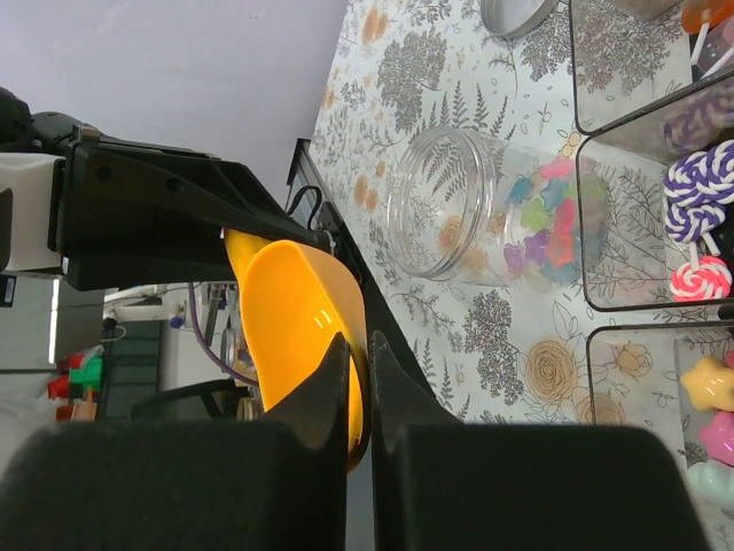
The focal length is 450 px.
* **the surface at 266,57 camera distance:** 72.8 cm
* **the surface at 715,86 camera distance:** 15.6 cm
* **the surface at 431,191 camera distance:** 42.1 cm
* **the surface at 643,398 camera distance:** 22.8 cm
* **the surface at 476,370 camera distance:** 34.6 cm
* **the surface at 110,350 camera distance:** 270.4 cm
